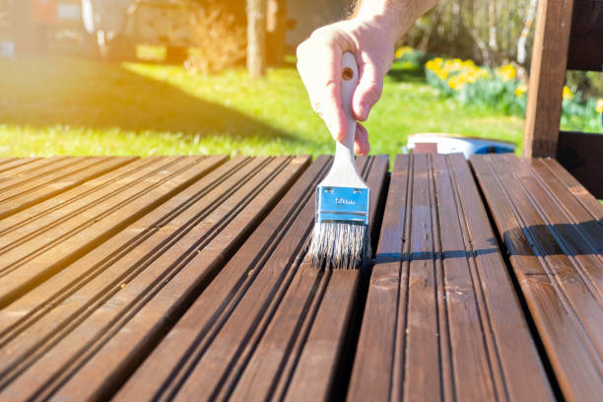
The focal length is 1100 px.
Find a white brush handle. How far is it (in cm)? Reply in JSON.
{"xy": [346, 145], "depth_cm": 102.7}
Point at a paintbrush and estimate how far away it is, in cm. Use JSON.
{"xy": [342, 196], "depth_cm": 103.9}
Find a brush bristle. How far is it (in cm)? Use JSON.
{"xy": [340, 245], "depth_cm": 102.3}
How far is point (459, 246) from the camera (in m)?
1.111
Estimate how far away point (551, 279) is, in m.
1.020
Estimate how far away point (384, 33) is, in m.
1.096
